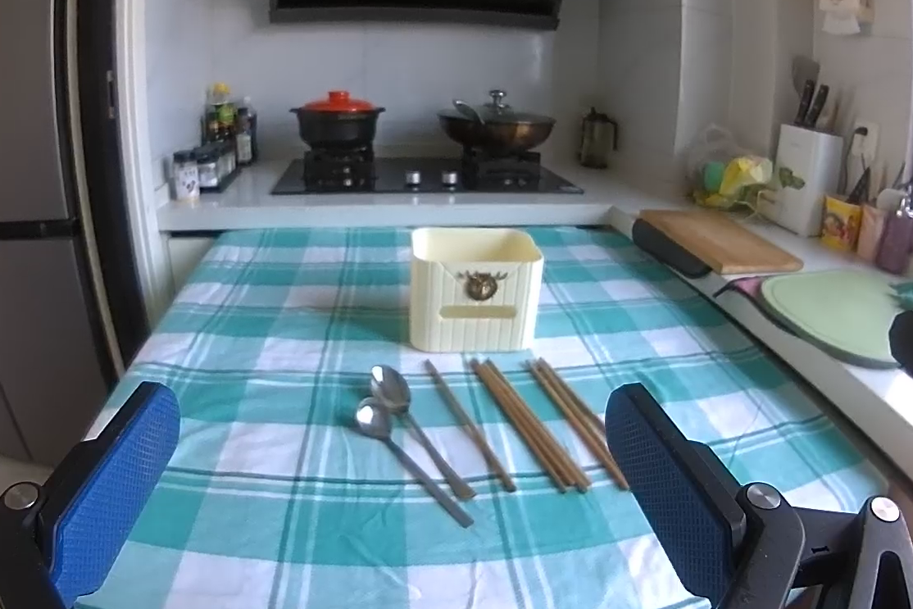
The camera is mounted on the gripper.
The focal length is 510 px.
The span of the cream utensil holder located at [474, 282] from edge to edge is 0.160 m.
Comparing how far the fridge located at [28, 297] and the chopstick located at [456, 408] are from the camera, the farther is the fridge.
Comparing how far the cream utensil holder located at [474, 282] and the stove located at [324, 171] are from the camera, the nearer is the cream utensil holder.
